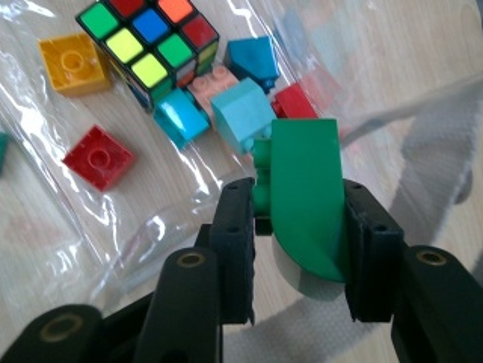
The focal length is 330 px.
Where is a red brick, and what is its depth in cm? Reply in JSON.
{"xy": [98, 156], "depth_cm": 21.3}
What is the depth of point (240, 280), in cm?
7.1
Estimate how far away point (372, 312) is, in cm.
7.2
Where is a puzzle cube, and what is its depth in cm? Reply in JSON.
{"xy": [147, 41], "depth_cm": 18.3}
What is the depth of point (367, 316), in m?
0.07
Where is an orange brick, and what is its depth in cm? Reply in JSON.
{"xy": [74, 64], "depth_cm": 21.0}
